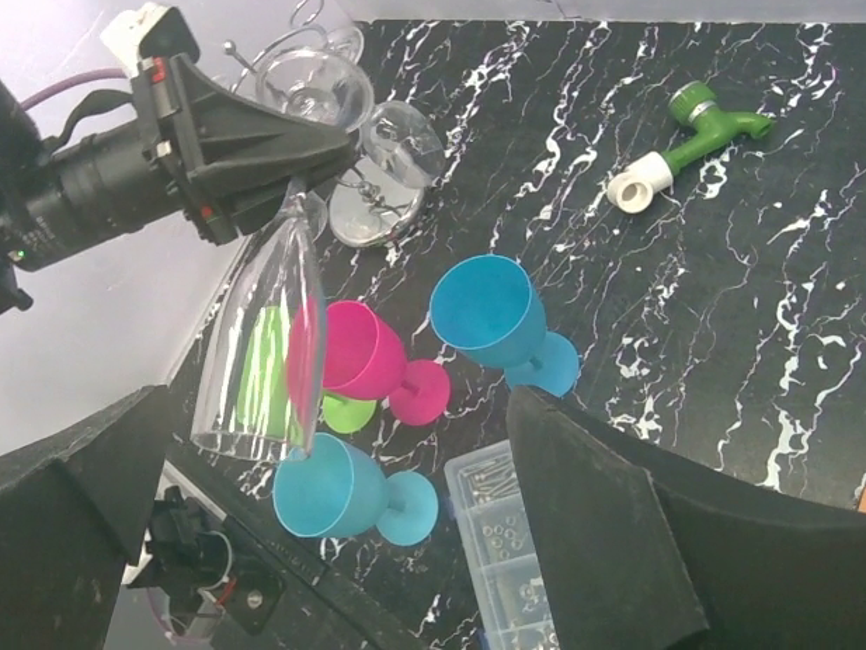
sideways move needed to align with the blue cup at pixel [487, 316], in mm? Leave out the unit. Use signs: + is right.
133
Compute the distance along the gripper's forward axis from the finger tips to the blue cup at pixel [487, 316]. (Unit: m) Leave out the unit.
0.27
